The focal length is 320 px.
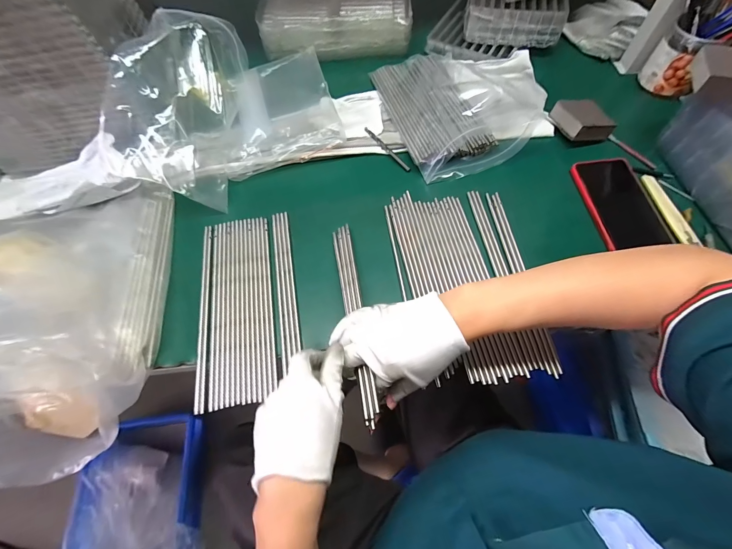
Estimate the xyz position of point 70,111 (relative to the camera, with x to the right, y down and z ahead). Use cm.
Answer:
(-42.2, -23.3, 46.3)

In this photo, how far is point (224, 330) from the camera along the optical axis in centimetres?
40.0

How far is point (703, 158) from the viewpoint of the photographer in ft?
1.37

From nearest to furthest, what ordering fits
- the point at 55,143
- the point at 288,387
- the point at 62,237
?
the point at 288,387, the point at 62,237, the point at 55,143

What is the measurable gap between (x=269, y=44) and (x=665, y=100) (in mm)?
682

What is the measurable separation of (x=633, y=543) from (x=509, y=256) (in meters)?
0.31

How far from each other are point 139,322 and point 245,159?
27.9 cm

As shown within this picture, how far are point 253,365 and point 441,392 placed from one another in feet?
0.93

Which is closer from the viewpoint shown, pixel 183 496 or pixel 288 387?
pixel 288 387

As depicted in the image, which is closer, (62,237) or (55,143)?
(62,237)

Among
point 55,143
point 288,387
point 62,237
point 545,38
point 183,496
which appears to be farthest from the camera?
point 183,496

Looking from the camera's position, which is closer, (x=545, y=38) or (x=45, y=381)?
(x=45, y=381)

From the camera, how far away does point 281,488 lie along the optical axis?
0.770ft

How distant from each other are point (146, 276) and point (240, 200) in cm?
18.3

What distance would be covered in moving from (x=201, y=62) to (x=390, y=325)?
0.46 m

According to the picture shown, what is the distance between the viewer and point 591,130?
470 millimetres

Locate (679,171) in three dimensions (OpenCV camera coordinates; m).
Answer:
(0.437, -0.143, 0.451)

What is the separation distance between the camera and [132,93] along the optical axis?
1.422 feet

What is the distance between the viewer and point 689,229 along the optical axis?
1.354 feet

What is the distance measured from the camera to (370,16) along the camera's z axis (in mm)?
569

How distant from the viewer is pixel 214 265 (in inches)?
17.35

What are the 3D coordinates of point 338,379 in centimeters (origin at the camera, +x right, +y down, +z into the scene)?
(-2.4, 9.3, 28.8)

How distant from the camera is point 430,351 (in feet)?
0.98
